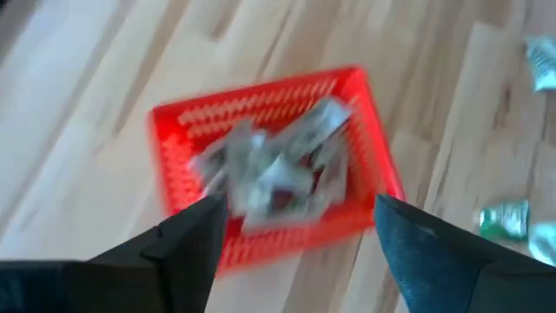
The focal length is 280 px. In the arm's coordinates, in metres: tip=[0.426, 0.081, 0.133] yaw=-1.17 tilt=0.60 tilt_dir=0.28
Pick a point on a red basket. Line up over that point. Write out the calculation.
Red basket: pixel (192, 122)
Where the gripper would land: (281, 219)
Offset right in the image: about -0.067 m
Offset up in the image: about 0.067 m
Image right, in the arm's axes = (cos(yaw), sin(yaw)) = (cos(-1.17), sin(-1.17)) = (0.390, -0.921)
Image up, in the arm's axes = (-sin(yaw), cos(yaw)) = (0.921, 0.390)
Move = offset right * image right + offset up * image up = -0.067 * (0.390, -0.921) + 0.067 * (0.921, 0.390) = (0.036, 0.088) m
Goal = tip + move = (0.426, 0.081) + (0.036, 0.088) = (0.462, 0.169) m
Distance to move = sqrt(0.036^2 + 0.088^2) = 0.095 m
Lined up before the move (within 0.02 m)? 0.095 >= 0.02, so no
